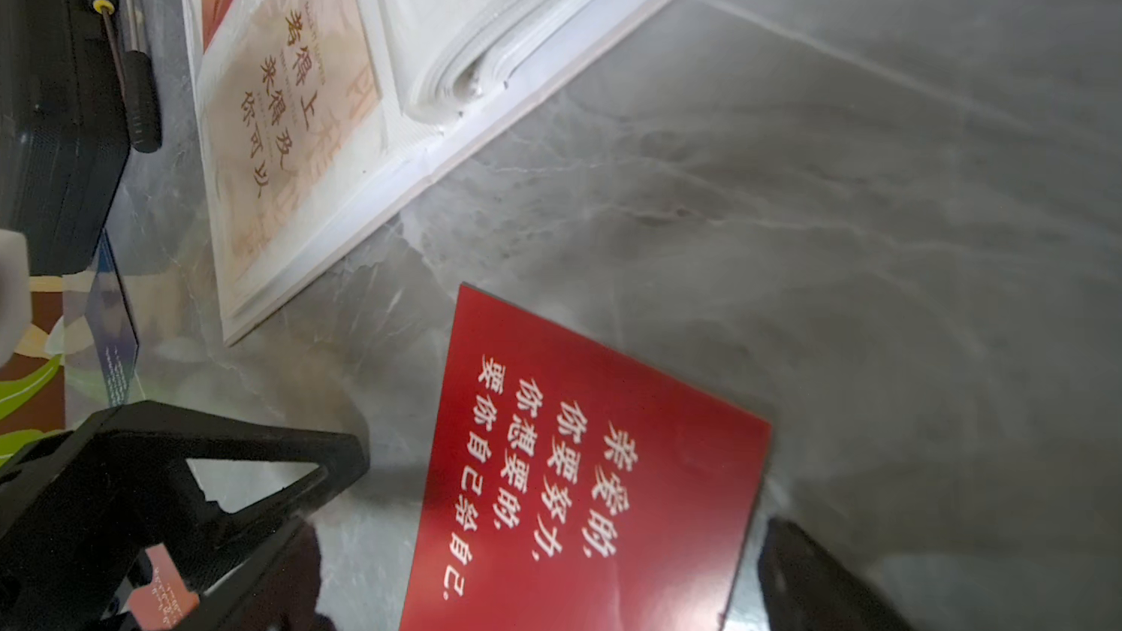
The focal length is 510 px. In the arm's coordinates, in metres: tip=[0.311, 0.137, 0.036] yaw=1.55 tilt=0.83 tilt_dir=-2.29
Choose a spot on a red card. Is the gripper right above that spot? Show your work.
Red card: pixel (559, 615)
Spot straight below the gripper: (625, 497)
Error right in the image ≈ -0.020 m
Error up in the image ≈ -0.033 m
Image right, in the arm's axes = (cos(yaw), sin(yaw)) = (cos(1.55), sin(1.55)) = (0.021, 1.000)
Image up, in the arm's axes = (-sin(yaw), cos(yaw)) = (-1.000, 0.021)
Move = error right * image right + error up * image up = -0.020 * (0.021, 1.000) + (-0.033) * (-1.000, 0.021) = (0.033, -0.021) m
New position = tip + move = (0.311, 0.137) + (0.033, -0.021) = (0.344, 0.116) m
Distance to move = sqrt(0.033^2 + (-0.021)^2) = 0.039 m
Lined up (within 0.02 m)? 0.039 >= 0.02, so no
